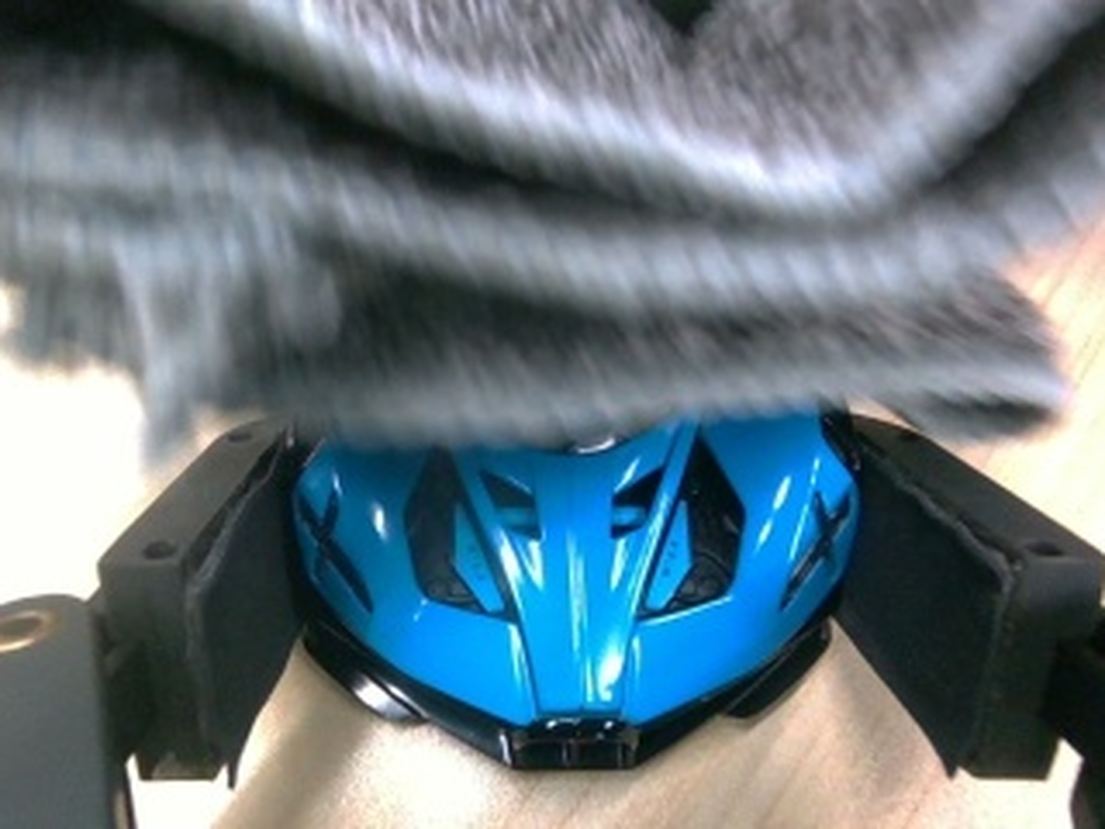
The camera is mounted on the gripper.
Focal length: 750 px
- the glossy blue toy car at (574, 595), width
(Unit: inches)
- 1.3 in
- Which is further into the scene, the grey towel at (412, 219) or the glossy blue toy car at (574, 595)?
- the glossy blue toy car
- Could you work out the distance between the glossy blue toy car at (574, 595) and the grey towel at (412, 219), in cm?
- 4.3 cm
